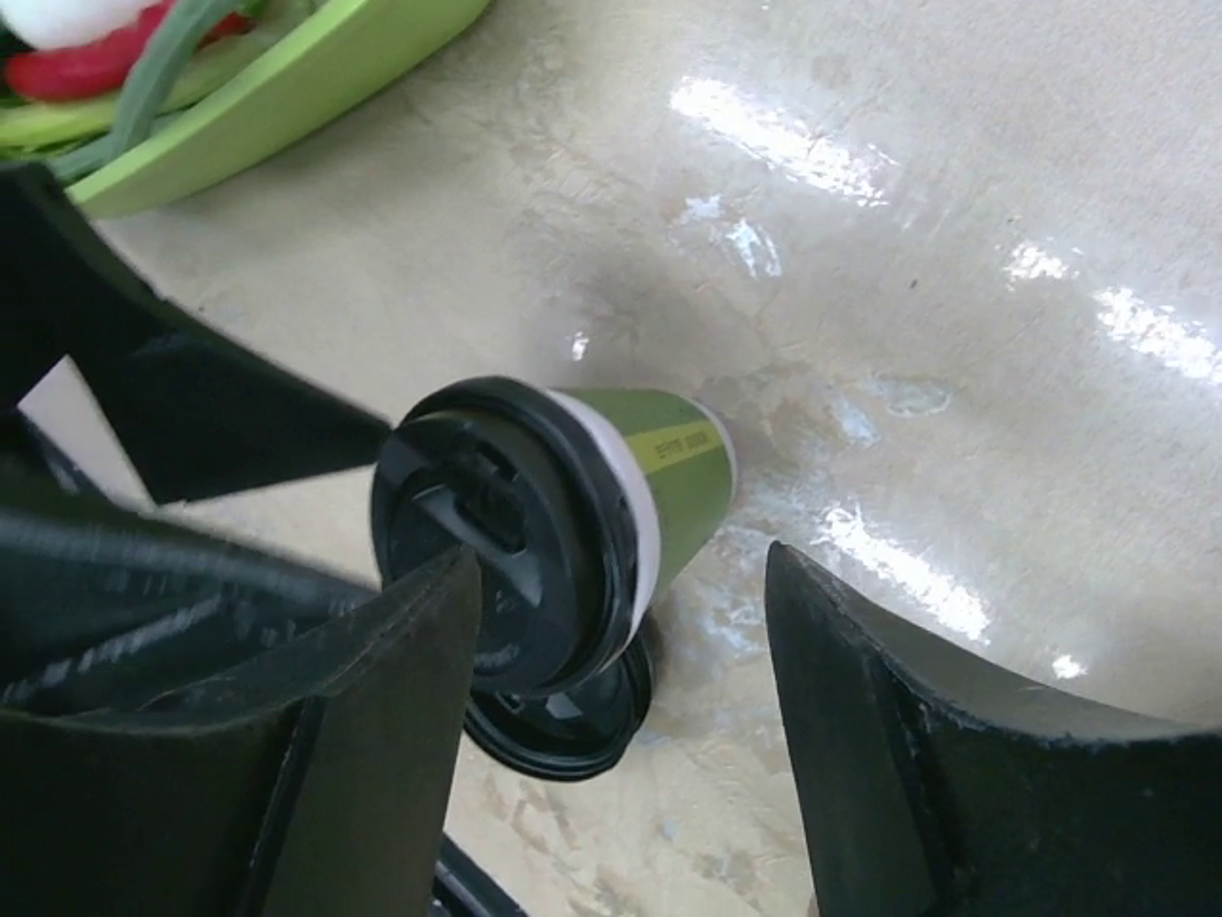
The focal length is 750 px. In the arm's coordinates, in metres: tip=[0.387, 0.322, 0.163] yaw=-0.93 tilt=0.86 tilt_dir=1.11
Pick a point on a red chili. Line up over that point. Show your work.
Red chili: at (83, 71)
Where the gripper would land: (807, 470)
Offset right in the image: about -0.295 m
Offset up in the image: about 0.164 m
Image right, in the arm's axes = (cos(yaw), sin(yaw)) = (cos(-0.93), sin(-0.93)) = (0.598, -0.802)
Image up, in the arm's axes = (-sin(yaw), cos(yaw)) = (0.802, 0.598)
Move = offset right * image right + offset up * image up = -0.295 * (0.598, -0.802) + 0.164 * (0.802, 0.598) = (-0.045, 0.335) m
Goal = tip + move = (0.387, 0.322) + (-0.045, 0.335) = (0.342, 0.657) m
Distance to move = sqrt((-0.045)^2 + 0.335^2) = 0.338 m
Lined up to begin with (within 0.02 m)? 0.338 >= 0.02, so no
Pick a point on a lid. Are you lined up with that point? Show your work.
Lid: at (566, 736)
Where the gripper would land: (807, 470)
Offset right in the image: about -0.095 m
Offset up in the image: about -0.119 m
Image right, in the arm's axes = (cos(yaw), sin(yaw)) = (cos(-0.93), sin(-0.93)) = (0.598, -0.802)
Image up, in the arm's axes = (-sin(yaw), cos(yaw)) = (0.802, 0.598)
Move = offset right * image right + offset up * image up = -0.095 * (0.598, -0.802) + (-0.119) * (0.802, 0.598) = (-0.152, 0.005) m
Goal = tip + move = (0.387, 0.322) + (-0.152, 0.005) = (0.235, 0.327) m
Distance to move = sqrt((-0.152)^2 + 0.005^2) = 0.152 m
Lined up (within 0.02 m)? 0.152 >= 0.02, so no
